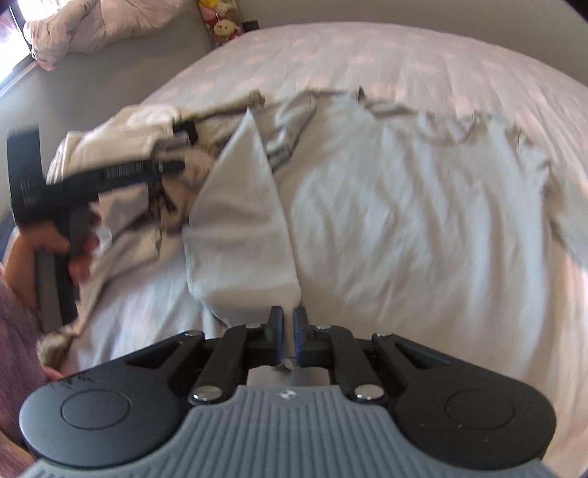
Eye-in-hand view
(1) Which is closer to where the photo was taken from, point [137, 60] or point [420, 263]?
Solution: Point [420, 263].
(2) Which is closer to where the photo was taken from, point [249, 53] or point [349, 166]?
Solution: Point [349, 166].
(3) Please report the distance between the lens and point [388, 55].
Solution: 0.544m.
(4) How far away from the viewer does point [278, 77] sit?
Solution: 0.542m.
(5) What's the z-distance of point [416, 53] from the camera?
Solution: 0.545m.
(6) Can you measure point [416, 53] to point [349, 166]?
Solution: 0.535m.
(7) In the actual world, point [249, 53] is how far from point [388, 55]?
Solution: 0.439m.
